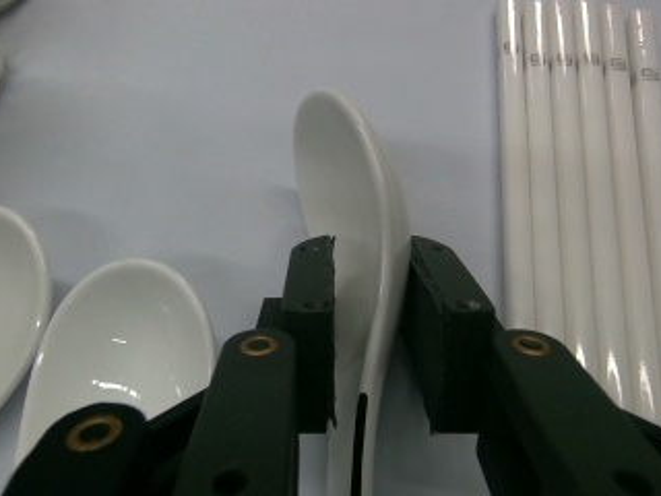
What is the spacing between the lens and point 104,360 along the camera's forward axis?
0.098 metres

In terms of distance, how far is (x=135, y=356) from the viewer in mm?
98

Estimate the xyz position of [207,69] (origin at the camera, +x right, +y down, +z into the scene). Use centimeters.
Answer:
(-4.5, -6.5, 16.2)

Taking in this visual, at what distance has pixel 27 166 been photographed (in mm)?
148

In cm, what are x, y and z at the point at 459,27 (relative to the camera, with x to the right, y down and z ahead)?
(4.6, -7.9, 15.9)

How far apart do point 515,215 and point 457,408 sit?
64 mm

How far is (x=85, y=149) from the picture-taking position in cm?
14.9

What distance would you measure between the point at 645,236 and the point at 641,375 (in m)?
0.036

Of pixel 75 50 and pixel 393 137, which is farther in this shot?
pixel 75 50

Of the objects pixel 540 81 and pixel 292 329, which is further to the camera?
pixel 540 81

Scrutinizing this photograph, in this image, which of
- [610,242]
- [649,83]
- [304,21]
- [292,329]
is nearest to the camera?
[292,329]

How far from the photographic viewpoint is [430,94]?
0.146m

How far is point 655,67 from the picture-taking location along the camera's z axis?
13.6 cm

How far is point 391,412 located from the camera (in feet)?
0.332

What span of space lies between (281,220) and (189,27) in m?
0.099

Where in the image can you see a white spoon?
(356,195)

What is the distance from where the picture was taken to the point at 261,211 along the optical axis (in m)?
0.131

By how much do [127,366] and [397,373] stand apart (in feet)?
0.192
